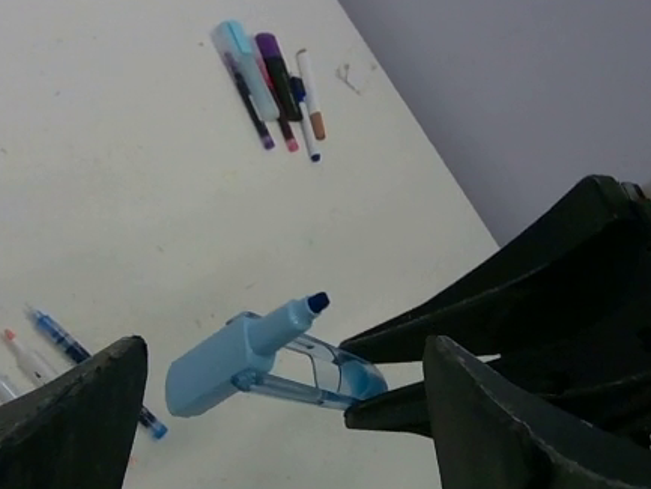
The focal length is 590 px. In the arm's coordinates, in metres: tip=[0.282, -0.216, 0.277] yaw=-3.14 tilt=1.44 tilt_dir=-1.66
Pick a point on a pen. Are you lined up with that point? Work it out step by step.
Pen: at (42, 321)
Spot straight below the gripper: (182, 412)
Offset right in the picture ~ -0.023 m
Offset up in the picture ~ 0.103 m
Picture right, in the arm's axes = (cos(yaw), sin(yaw)) = (cos(-3.14), sin(-3.14)) = (-1.000, -0.002)
Picture up, in the arm's axes = (-sin(yaw), cos(yaw)) = (0.002, -1.000)
Move = offset right * picture right + offset up * picture up = -0.023 * (-1.000, -0.002) + 0.103 * (0.002, -1.000) = (0.023, -0.103) m
New position = tip + move = (0.282, -0.216) + (0.023, -0.103) = (0.305, -0.319) m
Distance to move = sqrt(0.023**2 + (-0.103)**2) = 0.106 m
Lined up (within 0.02 m)? 0.106 >= 0.02, so no
